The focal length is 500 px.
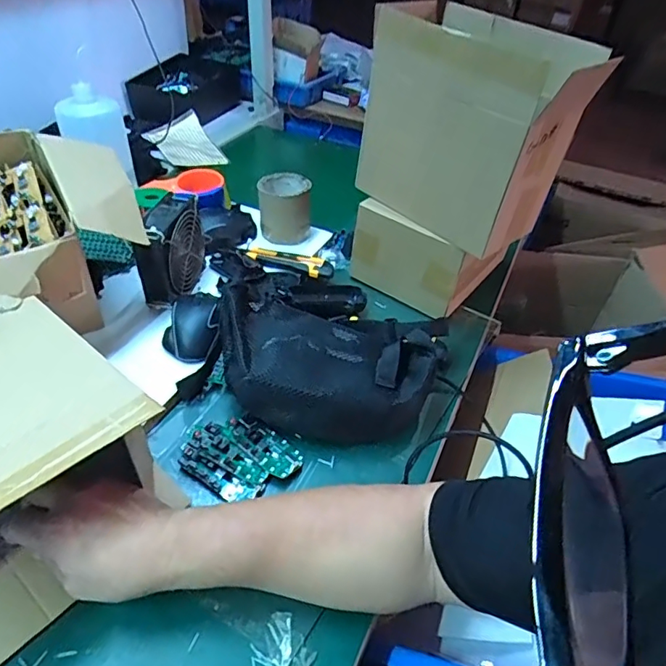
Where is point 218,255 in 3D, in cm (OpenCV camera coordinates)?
(-17.8, -11.9, 77.9)

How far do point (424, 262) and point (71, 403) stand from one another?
0.47 m

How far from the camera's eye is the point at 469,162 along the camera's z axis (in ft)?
2.20

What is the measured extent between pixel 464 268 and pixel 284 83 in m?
1.00

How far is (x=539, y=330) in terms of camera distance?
3.995ft

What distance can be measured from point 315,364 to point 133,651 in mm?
303

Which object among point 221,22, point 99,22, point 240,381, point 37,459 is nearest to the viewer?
point 37,459

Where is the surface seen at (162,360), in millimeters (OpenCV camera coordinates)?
(-211, 34, 623)

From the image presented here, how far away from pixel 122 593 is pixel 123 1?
115.5cm

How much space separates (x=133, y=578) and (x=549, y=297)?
3.469 ft

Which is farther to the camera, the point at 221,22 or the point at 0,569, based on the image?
the point at 221,22

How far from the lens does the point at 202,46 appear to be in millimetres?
1436

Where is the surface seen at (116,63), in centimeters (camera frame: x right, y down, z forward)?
(-50.1, -62.4, 116.7)

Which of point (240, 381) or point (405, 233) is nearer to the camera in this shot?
point (240, 381)

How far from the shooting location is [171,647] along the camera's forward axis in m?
0.41

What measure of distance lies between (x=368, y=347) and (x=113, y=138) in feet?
1.79

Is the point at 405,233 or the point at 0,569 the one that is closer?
the point at 0,569

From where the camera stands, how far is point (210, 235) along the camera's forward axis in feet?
2.57

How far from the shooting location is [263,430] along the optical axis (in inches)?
21.80

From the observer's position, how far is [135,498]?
41.0 centimetres

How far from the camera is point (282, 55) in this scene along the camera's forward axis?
4.443 ft

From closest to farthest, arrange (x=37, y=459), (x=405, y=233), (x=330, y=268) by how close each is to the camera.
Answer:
1. (x=37, y=459)
2. (x=405, y=233)
3. (x=330, y=268)

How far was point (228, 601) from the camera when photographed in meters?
0.43
